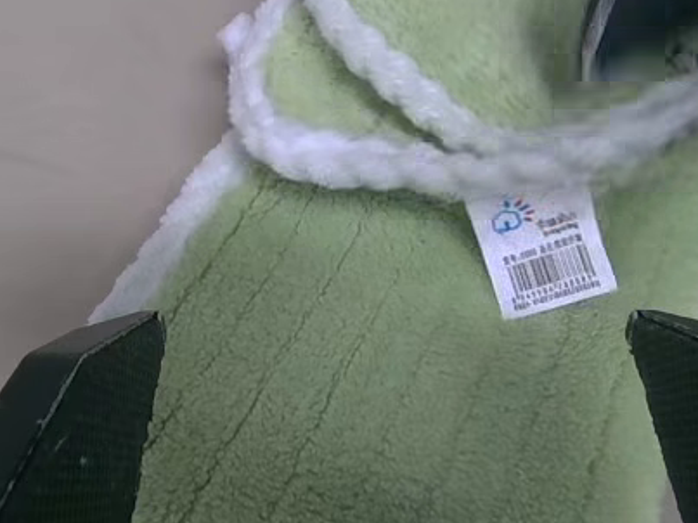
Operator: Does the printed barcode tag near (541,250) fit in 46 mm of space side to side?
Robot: yes
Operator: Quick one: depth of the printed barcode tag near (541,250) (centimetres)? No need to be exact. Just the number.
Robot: 14
